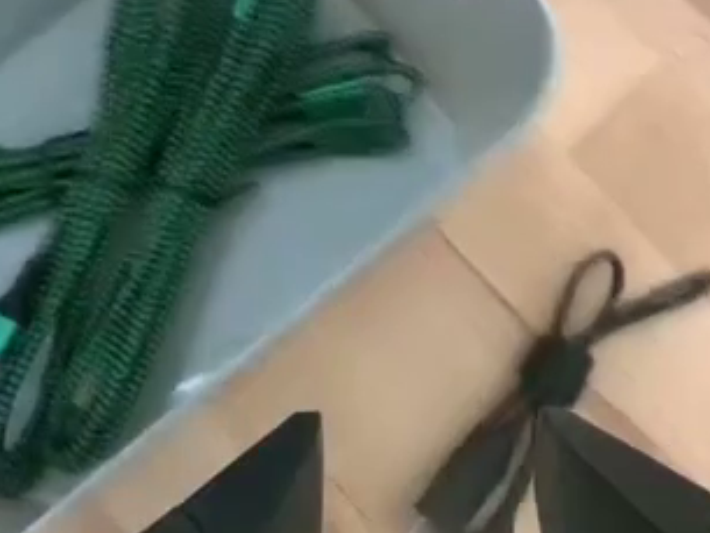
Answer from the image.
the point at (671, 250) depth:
24.0 centimeters.
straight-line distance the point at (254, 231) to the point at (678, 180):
13.7 centimeters.
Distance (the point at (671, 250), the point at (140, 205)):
16.4 centimeters.
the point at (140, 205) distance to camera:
21.2 centimeters.
